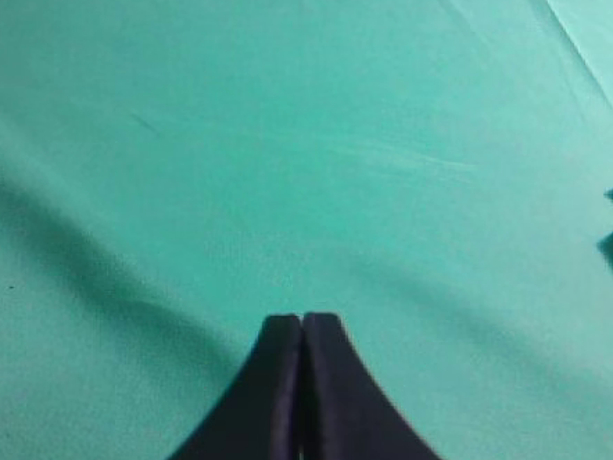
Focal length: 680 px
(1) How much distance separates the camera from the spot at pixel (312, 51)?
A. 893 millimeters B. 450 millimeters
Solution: B
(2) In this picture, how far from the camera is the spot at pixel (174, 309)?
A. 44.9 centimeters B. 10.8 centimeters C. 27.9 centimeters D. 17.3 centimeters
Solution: C
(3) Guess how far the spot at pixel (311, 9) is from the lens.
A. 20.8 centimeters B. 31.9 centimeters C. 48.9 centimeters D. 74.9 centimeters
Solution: C
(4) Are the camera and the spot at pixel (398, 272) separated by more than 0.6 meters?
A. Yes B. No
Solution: B
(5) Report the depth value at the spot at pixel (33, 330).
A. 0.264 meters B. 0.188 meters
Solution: A
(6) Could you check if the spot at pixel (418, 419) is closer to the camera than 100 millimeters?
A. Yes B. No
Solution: B
